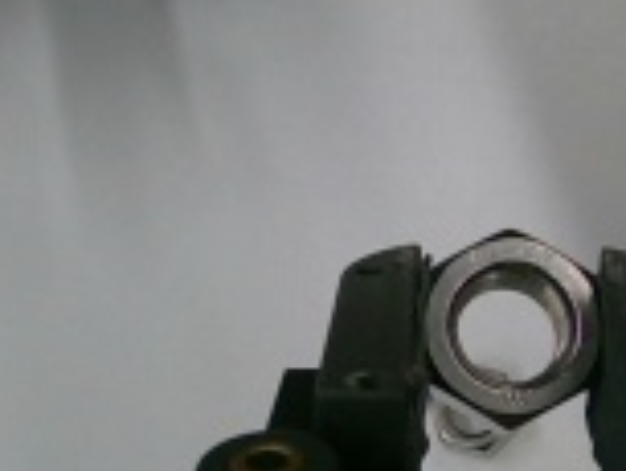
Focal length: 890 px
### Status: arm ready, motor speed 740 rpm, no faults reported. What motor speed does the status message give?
740 rpm

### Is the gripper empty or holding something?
Holding something

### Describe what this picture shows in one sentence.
A black gripper holds a silver hex nut above a pale surface, with another shiny metal piece partly visible beneath it.

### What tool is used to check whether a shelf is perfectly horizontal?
A spirit level

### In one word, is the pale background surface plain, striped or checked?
Plain

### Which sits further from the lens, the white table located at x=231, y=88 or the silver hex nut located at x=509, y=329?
The white table.

